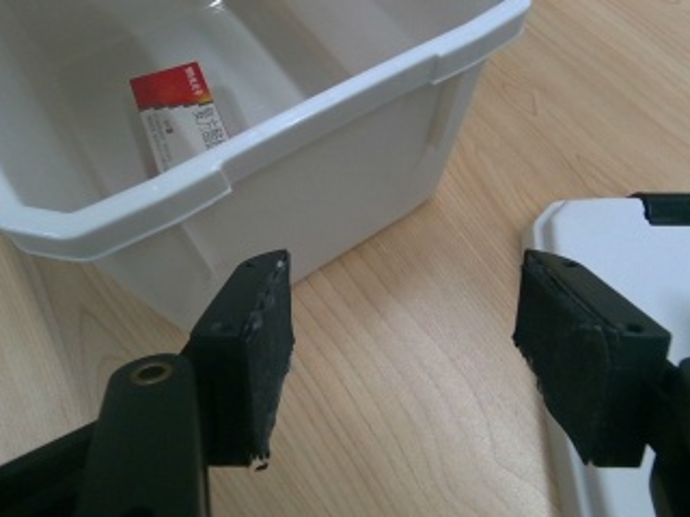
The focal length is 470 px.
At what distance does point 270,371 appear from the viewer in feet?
0.276

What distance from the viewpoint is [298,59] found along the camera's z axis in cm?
31.1

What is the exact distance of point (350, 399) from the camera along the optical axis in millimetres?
222

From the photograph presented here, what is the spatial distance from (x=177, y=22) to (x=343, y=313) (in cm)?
23.9

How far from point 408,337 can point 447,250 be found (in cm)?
5.4

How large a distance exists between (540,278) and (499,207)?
0.187m

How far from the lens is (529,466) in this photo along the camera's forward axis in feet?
0.683

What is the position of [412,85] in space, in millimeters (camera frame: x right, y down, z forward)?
(21, -54, 145)

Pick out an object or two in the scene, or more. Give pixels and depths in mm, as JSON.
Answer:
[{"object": "red-and-white packet", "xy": [177, 115], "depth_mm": 260}, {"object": "white lid", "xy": [686, 259], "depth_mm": 221}, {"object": "white bin", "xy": [266, 151], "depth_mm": 131}]

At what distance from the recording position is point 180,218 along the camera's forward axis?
5.05 inches

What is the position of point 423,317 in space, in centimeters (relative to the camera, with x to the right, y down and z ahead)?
(4.0, 3.0, 23.8)

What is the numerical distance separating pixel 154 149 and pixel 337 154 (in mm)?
136

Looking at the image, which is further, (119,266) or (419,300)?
(419,300)

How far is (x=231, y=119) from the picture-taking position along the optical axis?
0.952 ft

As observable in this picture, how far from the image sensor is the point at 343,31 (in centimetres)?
28.6

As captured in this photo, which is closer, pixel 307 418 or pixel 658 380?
pixel 658 380

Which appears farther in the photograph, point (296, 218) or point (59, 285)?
point (59, 285)

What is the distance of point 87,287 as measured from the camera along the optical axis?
9.71 inches
